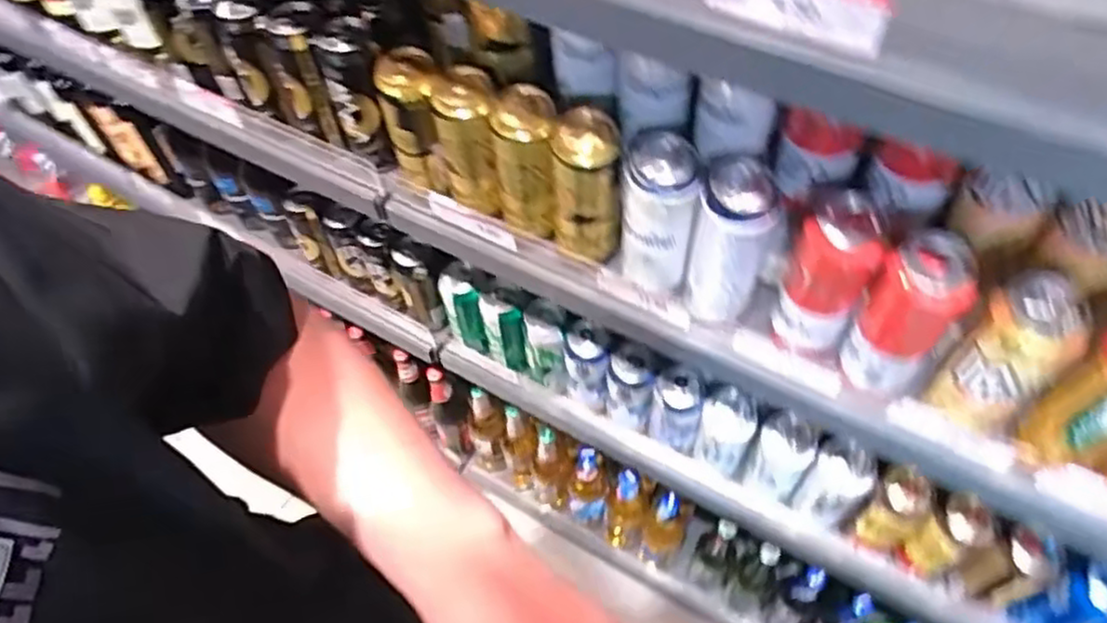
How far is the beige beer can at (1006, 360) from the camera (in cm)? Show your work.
Endpoints: (1075, 284), (944, 414)
True size ≈ 14.6 cm
Size in pixels = √((1075 − 944)² + (414 − 284)²) = 185 px
Focal length ≈ 730 px
Depth = focal length × true size / size in pixels = 730 × 14.6 / 185 = 57.6 cm
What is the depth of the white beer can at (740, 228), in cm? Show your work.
Endpoints: (749, 156), (715, 323)
True size ≈ 15.6 cm
Size in pixels = √((749 − 715)² + (323 − 156)²) = 170 px
Depth = focal length × true size / size in pixels = 730 × 15.6 / 170 = 67.0 cm
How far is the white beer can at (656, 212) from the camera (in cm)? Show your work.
Endpoints: (663, 129), (657, 293)
True size ≈ 15.4 cm
Size in pixels = √((663 − 657)² + (293 − 129)²) = 164 px
Depth = focal length × true size / size in pixels = 730 × 15.4 / 164 = 68.5 cm
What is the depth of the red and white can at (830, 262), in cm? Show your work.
Endpoints: (862, 193), (793, 351)
True size ≈ 15.0 cm
Size in pixels = √((862 − 793)² + (351 − 193)²) = 172 px
Depth = focal length × true size / size in pixels = 730 × 15.0 / 172 = 63.7 cm
